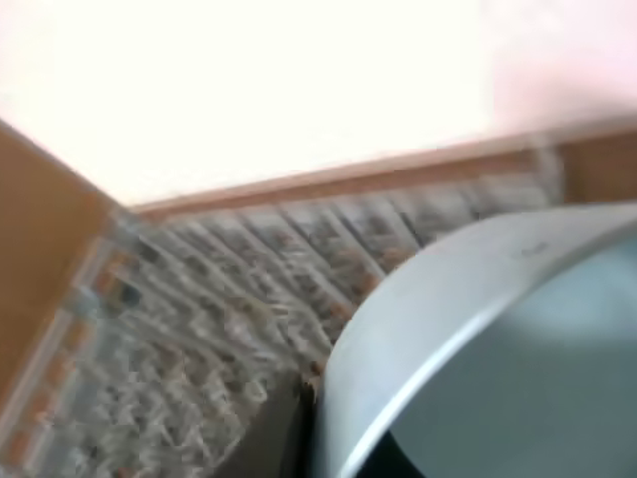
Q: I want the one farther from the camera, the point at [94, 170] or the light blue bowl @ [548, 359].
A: point at [94, 170]
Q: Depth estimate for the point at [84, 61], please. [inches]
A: 17.9
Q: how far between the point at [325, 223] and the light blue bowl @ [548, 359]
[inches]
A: 11.6
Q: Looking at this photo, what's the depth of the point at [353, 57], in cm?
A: 37.5
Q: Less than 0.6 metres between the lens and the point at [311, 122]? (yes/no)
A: yes
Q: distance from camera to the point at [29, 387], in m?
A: 0.438
